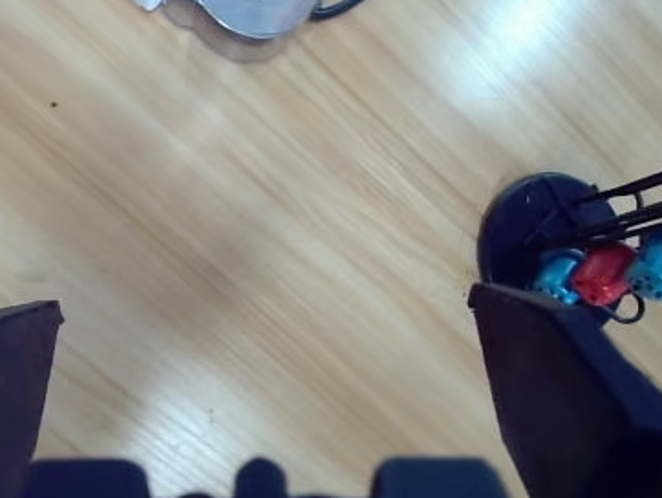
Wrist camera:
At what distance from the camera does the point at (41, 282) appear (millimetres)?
around 263 mm
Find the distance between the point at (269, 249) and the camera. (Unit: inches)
around 12.3 in
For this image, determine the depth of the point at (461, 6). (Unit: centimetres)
around 39.3 cm
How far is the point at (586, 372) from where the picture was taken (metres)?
around 0.085 m
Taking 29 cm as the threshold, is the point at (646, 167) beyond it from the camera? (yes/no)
yes
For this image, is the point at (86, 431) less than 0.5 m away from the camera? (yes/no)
yes
